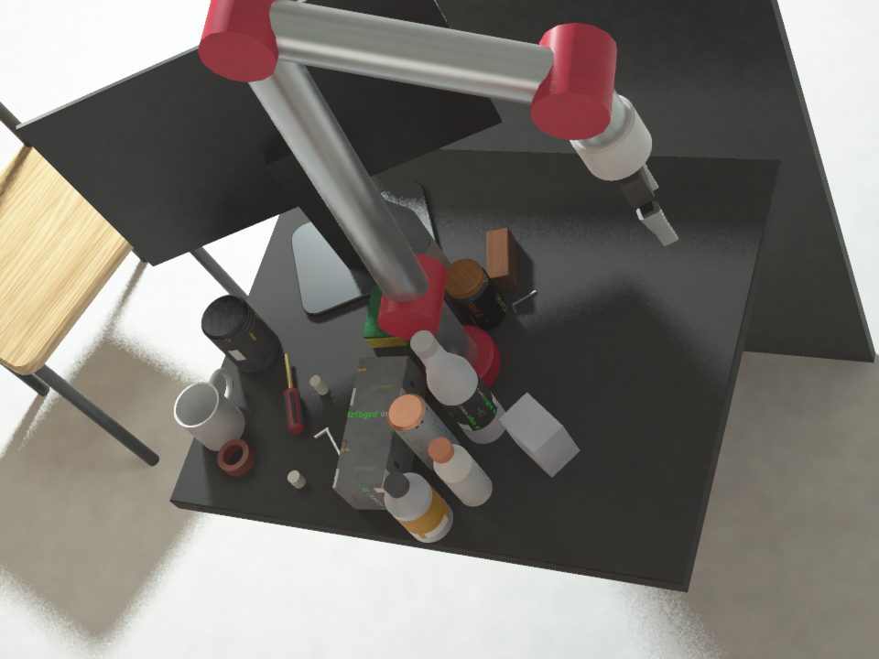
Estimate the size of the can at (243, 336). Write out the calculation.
Actual span ≈ 12.4 cm
Endpoints: (210, 303), (271, 363)
Span in the image = √((271 - 210)² + (363 - 303)²) = 86 px
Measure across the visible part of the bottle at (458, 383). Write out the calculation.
Actual span ≈ 5.8 cm
Endpoints: (438, 400), (474, 371)
Span in the image = √((474 - 438)² + (400 - 371)²) = 46 px
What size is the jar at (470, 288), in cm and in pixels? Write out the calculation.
Actual span ≈ 10.9 cm
Endpoints: (453, 262), (495, 326)
Span in the image = √((495 - 453)² + (326 - 262)²) = 77 px
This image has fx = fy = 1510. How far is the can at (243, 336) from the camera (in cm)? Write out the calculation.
Depth = focal length × actual span / span in the image = 1510 × 12.4 / 86 = 217.7 cm
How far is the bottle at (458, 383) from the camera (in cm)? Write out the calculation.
Depth = focal length × actual span / span in the image = 1510 × 5.8 / 46 = 190.4 cm
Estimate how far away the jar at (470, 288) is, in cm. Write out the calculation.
Depth = focal length × actual span / span in the image = 1510 × 10.9 / 77 = 213.8 cm
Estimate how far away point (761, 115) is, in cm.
212.2
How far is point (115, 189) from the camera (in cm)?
201.7
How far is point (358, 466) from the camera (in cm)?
196.0
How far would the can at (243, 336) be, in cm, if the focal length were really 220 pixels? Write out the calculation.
Depth = focal length × actual span / span in the image = 220 × 12.4 / 86 = 31.7 cm
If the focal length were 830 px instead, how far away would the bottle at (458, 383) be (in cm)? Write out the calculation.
Depth = focal length × actual span / span in the image = 830 × 5.8 / 46 = 104.7 cm
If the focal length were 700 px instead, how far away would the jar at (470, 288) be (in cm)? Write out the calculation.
Depth = focal length × actual span / span in the image = 700 × 10.9 / 77 = 99.1 cm
